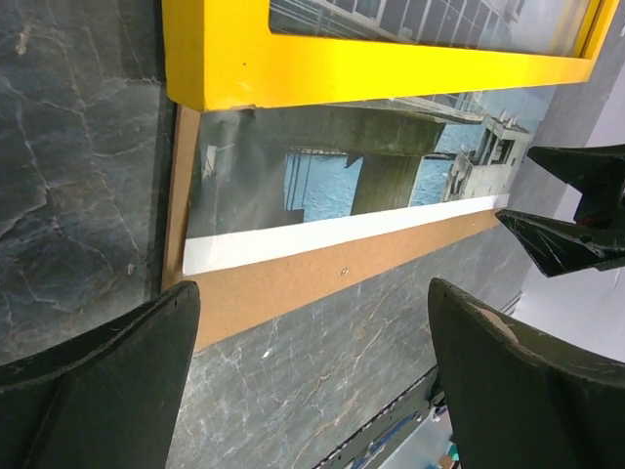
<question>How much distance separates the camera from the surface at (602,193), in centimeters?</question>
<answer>Maybe 41.7 centimeters.</answer>
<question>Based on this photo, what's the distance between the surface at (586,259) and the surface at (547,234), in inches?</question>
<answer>Approximately 1.5 inches.</answer>
